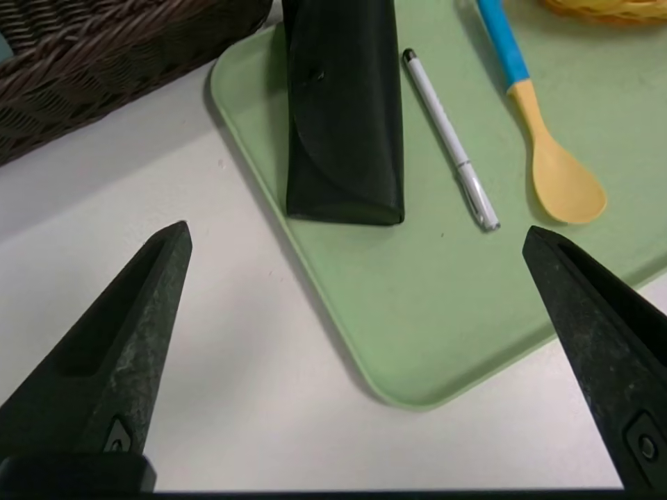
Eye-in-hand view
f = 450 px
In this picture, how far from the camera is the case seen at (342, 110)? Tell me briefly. Approximately 26.7 cm.
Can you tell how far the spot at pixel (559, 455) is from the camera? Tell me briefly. It's 27.2 cm away.
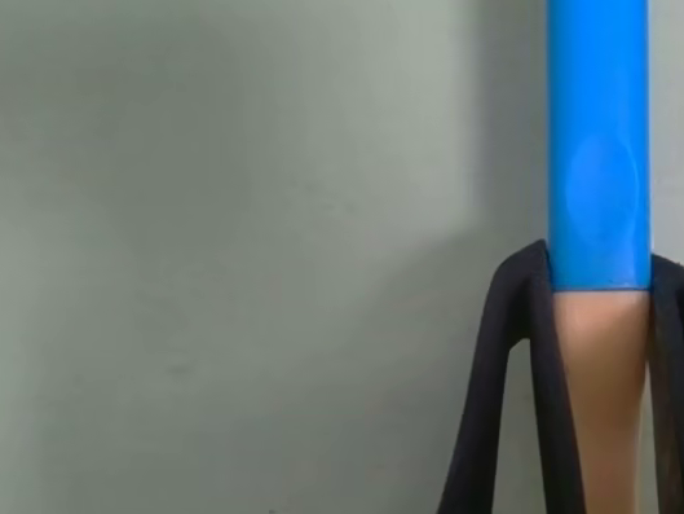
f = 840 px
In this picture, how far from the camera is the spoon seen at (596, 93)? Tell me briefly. Approximately 10.9 cm.
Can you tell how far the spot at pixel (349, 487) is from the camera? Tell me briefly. It's 14.2 cm away.
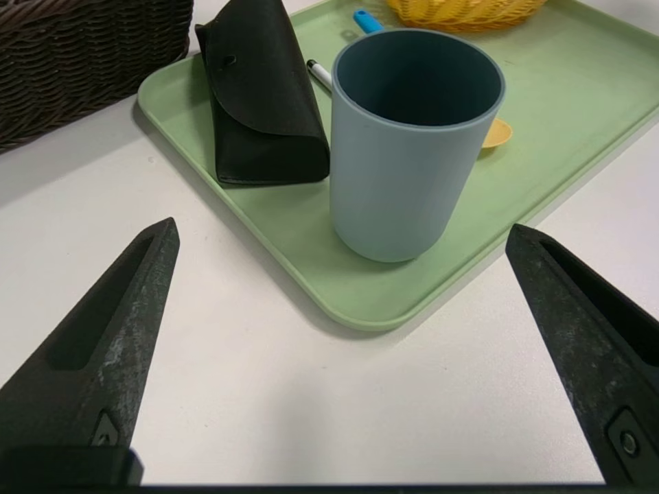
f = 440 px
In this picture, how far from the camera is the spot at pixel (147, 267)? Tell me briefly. Approximately 9.5 cm.
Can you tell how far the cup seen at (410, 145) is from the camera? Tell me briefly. It's 17.7 cm away.
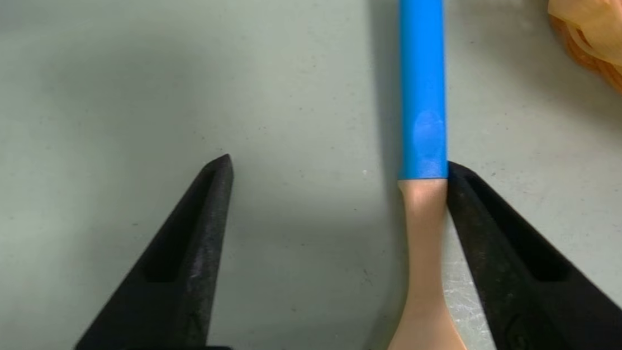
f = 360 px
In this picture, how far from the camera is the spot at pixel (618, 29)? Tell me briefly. Approximately 10.4 cm.
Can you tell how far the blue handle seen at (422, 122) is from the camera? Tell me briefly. It's 11.2 cm away.
